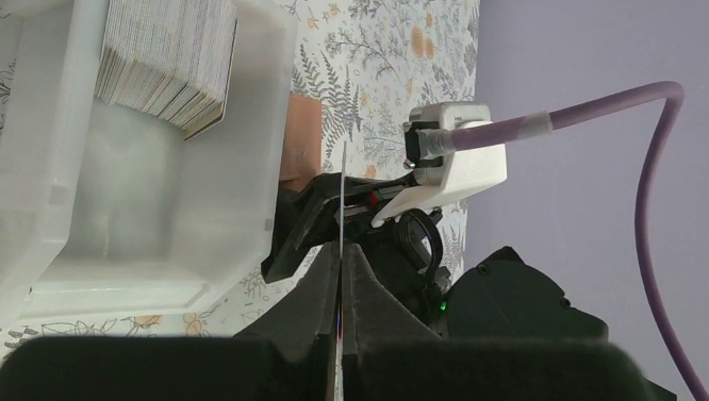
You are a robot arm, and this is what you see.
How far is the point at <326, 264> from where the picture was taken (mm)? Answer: 120 mm
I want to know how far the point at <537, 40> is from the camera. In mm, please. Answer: 814 mm
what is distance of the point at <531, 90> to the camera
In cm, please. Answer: 81 cm
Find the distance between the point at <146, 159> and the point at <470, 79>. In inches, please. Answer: 25 in
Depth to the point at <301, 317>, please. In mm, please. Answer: 85 mm
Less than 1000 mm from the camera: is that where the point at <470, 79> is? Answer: Yes
